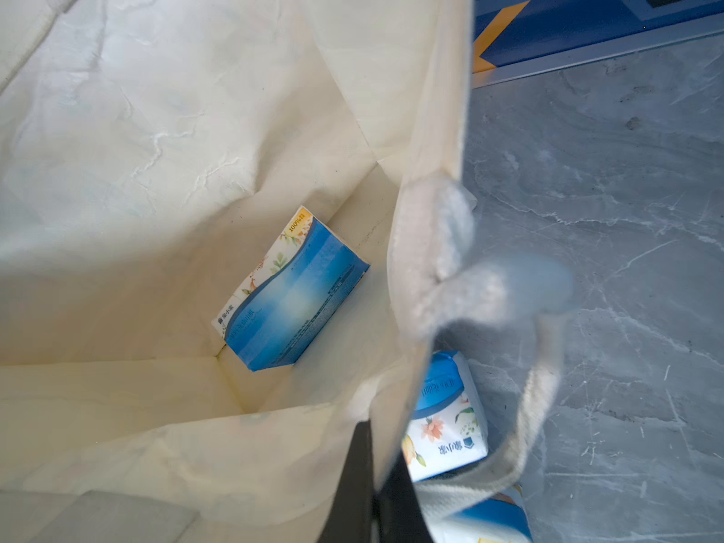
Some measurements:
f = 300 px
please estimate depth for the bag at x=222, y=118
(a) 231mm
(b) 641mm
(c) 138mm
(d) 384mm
a
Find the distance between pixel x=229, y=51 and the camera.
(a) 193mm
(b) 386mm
a
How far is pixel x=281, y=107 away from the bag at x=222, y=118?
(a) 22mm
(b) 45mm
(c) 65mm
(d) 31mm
b
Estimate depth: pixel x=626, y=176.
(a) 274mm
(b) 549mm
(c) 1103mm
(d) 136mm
a
